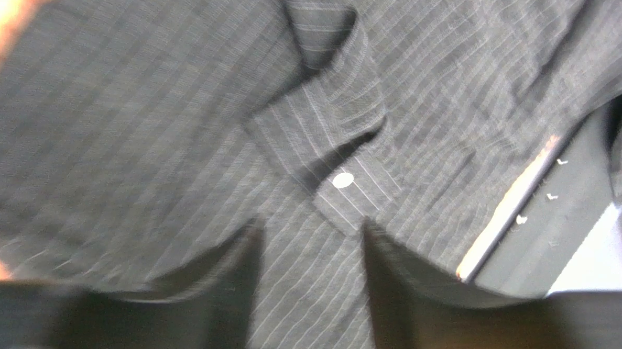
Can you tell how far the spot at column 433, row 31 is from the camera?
Roughly 248 millimeters from the viewpoint.
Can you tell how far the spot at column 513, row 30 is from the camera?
Roughly 276 millimeters from the viewpoint.
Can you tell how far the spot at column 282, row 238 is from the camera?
Roughly 245 millimeters from the viewpoint.
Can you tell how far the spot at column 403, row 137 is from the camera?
Roughly 262 millimeters from the viewpoint.
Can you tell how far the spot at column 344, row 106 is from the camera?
Roughly 235 millimeters from the viewpoint.
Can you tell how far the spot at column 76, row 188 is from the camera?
Roughly 189 millimeters from the viewpoint.
